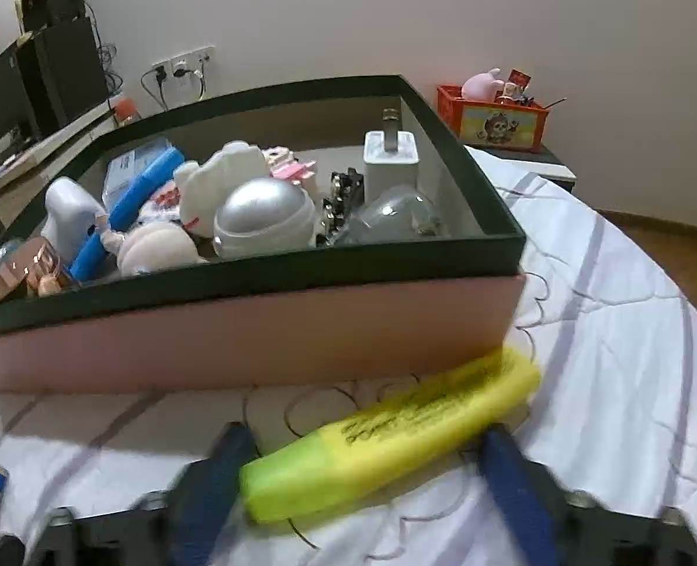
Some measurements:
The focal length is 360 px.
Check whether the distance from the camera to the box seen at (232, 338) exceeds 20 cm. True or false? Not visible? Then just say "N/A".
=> false
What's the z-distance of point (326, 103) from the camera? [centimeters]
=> Roughly 26.3 cm.
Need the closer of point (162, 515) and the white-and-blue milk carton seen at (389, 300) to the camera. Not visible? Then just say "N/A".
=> N/A
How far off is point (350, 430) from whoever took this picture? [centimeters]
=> Its depth is about 9.8 cm.
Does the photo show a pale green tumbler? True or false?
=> false
